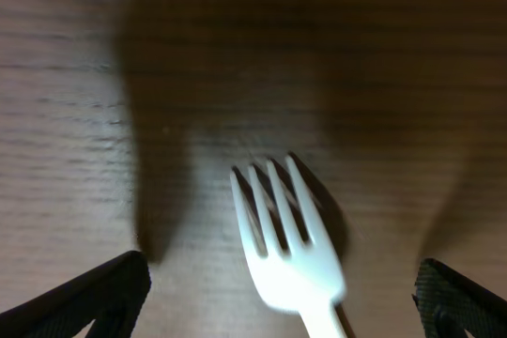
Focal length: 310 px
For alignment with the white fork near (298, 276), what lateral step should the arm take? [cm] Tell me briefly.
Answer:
Roughly 0.6cm to the right for the white fork.
